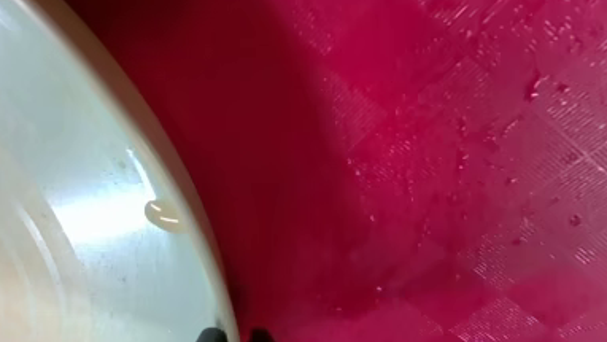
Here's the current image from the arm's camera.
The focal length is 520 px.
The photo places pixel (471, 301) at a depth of 9.5cm.
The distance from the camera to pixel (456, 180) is 8.2cm.
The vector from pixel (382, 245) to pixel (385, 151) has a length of 1.8cm.
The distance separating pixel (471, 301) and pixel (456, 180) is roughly 2.5cm.
